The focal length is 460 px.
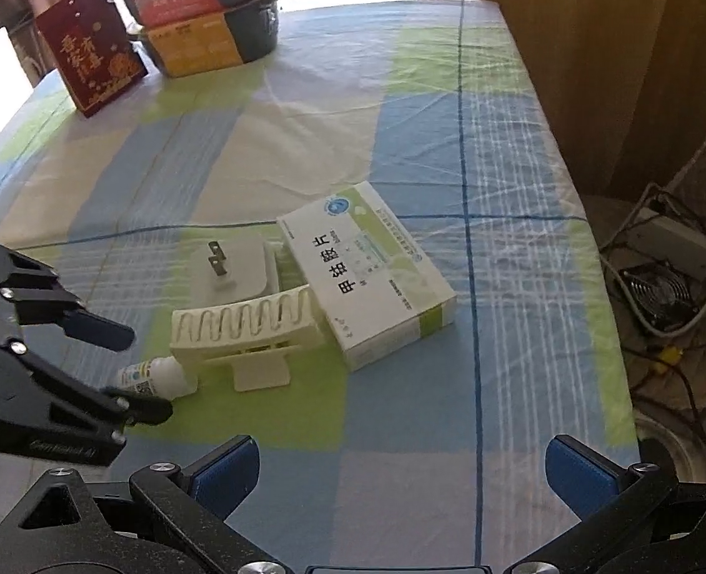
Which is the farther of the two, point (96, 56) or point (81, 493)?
point (96, 56)

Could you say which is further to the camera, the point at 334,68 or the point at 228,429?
the point at 334,68

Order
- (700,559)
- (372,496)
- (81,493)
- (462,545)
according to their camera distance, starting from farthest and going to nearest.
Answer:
(372,496) > (462,545) > (81,493) > (700,559)

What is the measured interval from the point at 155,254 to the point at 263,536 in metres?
0.23

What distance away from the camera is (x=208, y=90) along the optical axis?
19.42 inches

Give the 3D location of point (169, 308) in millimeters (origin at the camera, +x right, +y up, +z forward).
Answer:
(-132, -13, 316)

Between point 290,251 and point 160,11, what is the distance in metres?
0.37

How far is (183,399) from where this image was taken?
0.889 feet

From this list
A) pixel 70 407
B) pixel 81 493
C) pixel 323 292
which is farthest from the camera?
pixel 323 292

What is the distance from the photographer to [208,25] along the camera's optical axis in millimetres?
454

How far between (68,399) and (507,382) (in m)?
0.23

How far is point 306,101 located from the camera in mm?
445

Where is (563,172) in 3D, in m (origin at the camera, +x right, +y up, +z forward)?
(0.168, 0.096, 0.346)

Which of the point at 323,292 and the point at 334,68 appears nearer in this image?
the point at 323,292

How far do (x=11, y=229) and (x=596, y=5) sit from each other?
0.83m

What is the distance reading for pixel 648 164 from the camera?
76.6 centimetres

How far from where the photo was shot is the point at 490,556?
0.640 feet

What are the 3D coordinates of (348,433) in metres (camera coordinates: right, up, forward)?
(-0.003, -0.079, 0.246)

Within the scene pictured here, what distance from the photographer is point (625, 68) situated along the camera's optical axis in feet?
2.03

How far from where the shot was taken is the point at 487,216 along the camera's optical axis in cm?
32.6

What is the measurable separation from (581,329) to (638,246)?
509 millimetres

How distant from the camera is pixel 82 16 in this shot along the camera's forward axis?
0.43 metres

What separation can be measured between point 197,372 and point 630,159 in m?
0.85
